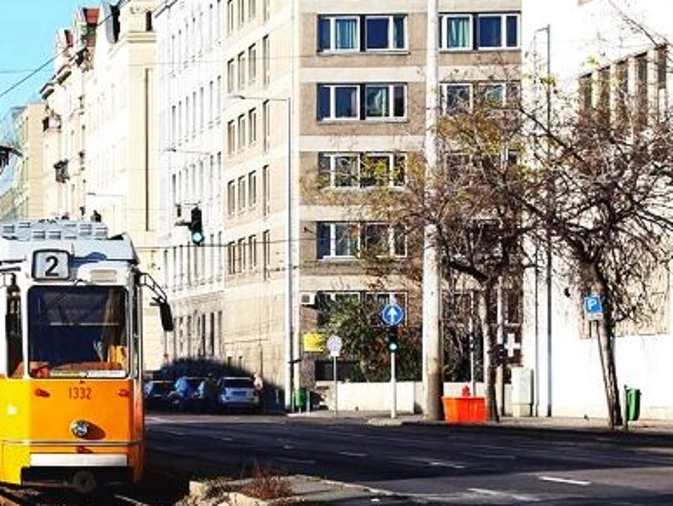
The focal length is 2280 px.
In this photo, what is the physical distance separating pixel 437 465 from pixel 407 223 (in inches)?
1040

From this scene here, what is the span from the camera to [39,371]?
88.2 ft

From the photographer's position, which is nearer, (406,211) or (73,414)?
(73,414)

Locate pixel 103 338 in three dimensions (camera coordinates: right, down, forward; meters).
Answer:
(-2.80, 1.03, 27.36)

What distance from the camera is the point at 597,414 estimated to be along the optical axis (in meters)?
64.2

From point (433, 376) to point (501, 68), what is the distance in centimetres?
944

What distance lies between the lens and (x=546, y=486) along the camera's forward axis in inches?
1117

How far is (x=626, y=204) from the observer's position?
168ft

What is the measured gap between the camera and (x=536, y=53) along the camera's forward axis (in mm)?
64768

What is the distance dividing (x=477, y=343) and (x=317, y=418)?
8.24m

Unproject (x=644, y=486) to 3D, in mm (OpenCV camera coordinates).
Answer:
(3746, 2838, 27965)

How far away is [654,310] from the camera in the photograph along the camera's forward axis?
60.0m

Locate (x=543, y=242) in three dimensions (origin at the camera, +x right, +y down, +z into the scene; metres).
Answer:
(5.03, -0.26, 55.67)

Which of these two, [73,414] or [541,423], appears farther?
[541,423]

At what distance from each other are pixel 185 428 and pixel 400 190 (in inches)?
433

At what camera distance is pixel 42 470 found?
89.2ft

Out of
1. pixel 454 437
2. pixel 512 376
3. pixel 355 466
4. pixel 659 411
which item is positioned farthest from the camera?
pixel 512 376

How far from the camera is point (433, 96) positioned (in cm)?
6116

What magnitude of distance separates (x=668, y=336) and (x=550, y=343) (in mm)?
8947

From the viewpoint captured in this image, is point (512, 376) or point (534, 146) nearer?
point (534, 146)

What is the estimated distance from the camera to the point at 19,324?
2703 cm

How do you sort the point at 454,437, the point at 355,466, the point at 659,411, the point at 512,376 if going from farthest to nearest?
the point at 512,376 → the point at 659,411 → the point at 454,437 → the point at 355,466

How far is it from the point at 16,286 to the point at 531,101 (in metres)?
33.3
